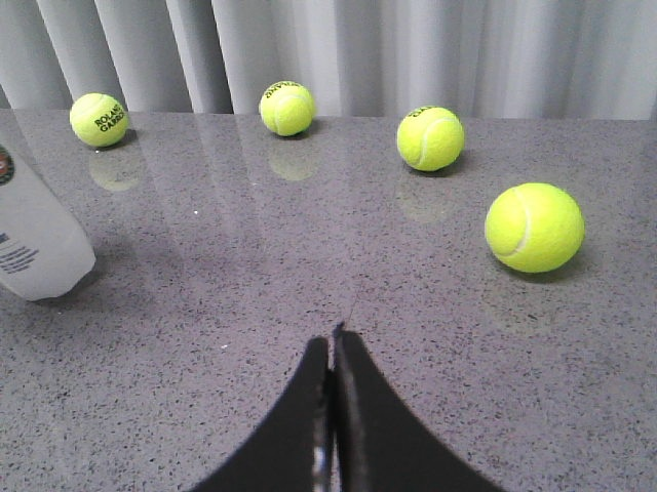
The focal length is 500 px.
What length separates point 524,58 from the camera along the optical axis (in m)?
0.603

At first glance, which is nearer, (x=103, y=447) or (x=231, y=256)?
(x=103, y=447)

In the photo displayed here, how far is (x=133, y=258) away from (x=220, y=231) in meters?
0.079

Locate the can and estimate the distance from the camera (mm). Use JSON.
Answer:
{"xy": [36, 241], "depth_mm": 377}

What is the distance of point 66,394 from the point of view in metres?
0.329

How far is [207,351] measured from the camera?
348 millimetres

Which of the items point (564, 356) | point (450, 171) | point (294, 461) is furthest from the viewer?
point (450, 171)

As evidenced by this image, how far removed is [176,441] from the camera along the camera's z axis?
29.2cm

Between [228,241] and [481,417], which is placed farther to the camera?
[228,241]

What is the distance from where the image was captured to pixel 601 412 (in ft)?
0.930

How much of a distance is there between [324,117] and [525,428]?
1.618ft

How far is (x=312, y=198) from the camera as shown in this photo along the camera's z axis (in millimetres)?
506

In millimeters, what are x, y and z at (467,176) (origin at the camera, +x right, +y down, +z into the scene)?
(144, -58, 513)

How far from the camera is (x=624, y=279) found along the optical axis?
0.369 metres

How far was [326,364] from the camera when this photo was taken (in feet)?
0.324

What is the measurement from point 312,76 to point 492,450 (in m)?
0.540

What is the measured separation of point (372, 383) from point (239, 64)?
26.73 inches

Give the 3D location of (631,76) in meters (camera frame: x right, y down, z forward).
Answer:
(0.351, -0.181, 0.583)
